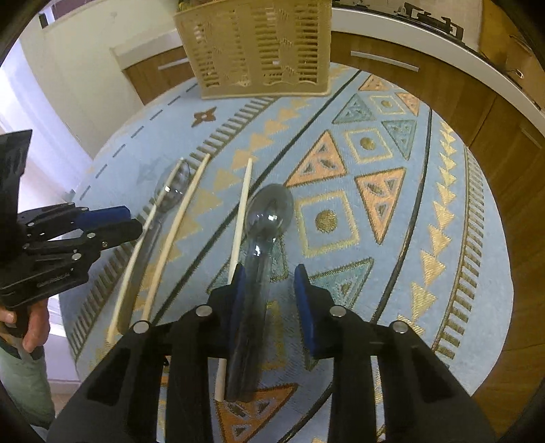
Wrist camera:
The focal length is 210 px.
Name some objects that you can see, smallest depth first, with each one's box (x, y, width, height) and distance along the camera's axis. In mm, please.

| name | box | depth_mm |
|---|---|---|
| wooden chopstick | [214, 158, 39, 243] | 113 |
| wooden chopstick | [107, 158, 77, 186] | 141 |
| wooden chopstick | [141, 154, 70, 167] | 162 |
| clear plastic spoon | [225, 184, 69, 218] | 164 |

